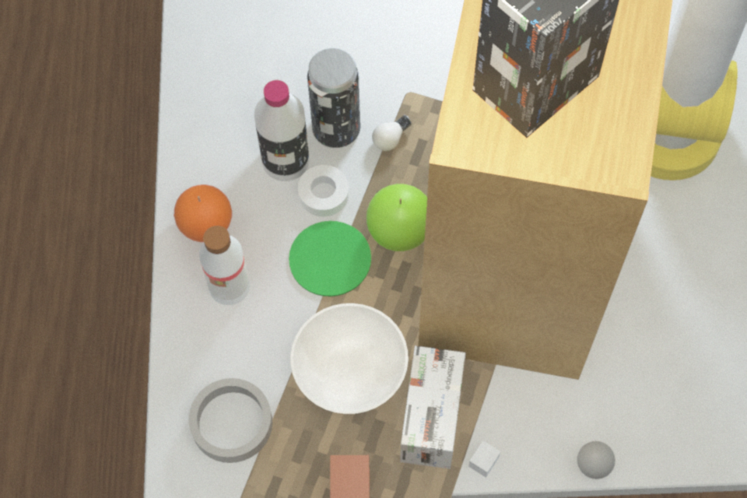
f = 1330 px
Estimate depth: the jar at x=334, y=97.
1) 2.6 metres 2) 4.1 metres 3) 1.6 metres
3)
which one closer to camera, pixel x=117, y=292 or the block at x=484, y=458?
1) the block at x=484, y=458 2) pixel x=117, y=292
1)
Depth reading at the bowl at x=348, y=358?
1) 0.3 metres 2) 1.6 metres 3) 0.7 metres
2)
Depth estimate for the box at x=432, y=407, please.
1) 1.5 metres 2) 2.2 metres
1)
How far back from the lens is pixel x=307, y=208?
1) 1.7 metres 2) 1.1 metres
1)
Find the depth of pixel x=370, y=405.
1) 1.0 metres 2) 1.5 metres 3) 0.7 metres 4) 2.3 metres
2)
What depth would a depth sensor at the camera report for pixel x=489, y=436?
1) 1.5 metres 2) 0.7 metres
1)
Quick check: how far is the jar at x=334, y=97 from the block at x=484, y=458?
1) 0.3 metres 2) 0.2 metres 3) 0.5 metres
3)
